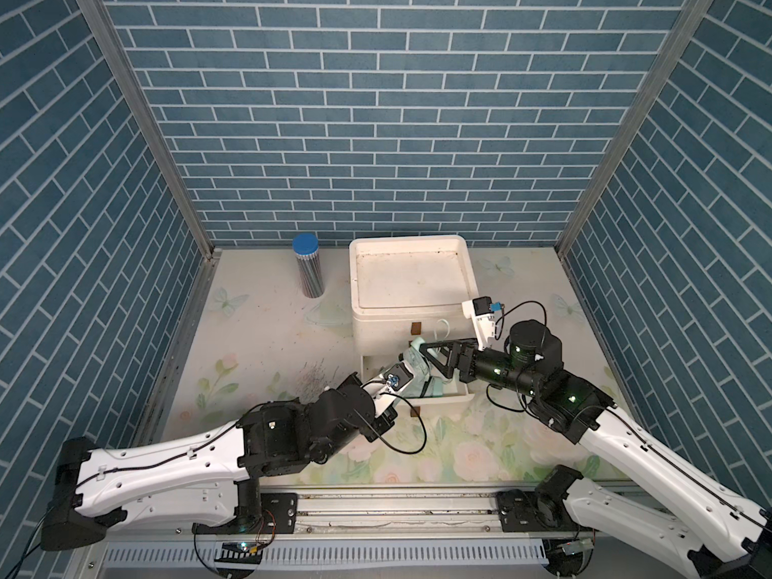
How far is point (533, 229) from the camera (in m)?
1.225
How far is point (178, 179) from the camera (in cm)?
104.6
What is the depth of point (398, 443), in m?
0.849
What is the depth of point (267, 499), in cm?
76.3
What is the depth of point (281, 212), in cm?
116.1
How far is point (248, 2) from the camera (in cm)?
74.5
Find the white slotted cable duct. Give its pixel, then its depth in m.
(527, 550), 0.717 m
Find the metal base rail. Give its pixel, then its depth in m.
(323, 514), 0.767 m
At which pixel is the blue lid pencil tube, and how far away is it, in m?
(305, 246), 0.961 m
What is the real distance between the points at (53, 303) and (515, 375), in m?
0.804
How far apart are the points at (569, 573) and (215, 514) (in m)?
0.645
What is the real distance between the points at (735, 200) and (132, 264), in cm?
125.2
